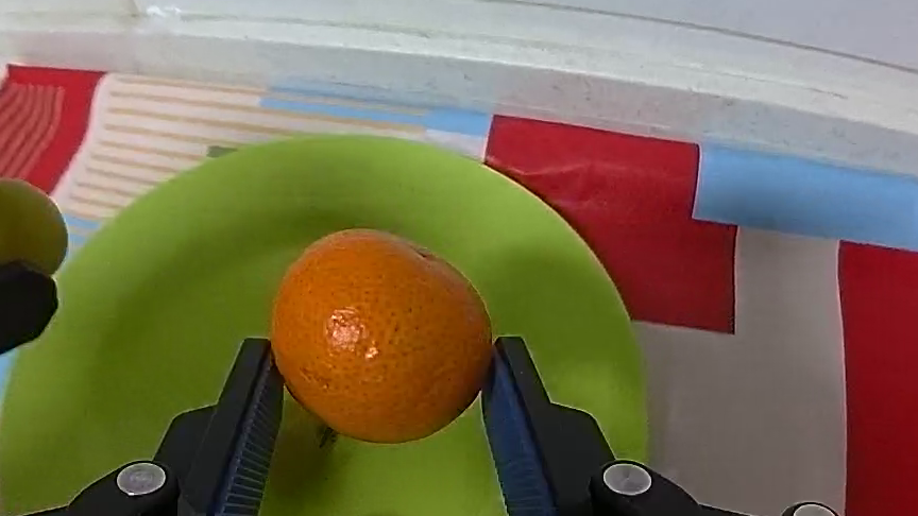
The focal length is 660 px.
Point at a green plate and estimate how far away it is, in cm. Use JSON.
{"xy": [162, 299], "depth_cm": 23.7}
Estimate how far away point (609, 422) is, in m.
0.175
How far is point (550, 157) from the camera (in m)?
0.251
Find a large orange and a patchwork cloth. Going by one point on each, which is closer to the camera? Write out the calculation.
Large orange: pixel (380, 332), depth ≈ 9.9 cm
Patchwork cloth: pixel (864, 338), depth ≈ 18.9 cm
Comparison: 9.9 < 18.9
Answer: large orange
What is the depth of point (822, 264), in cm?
21.2
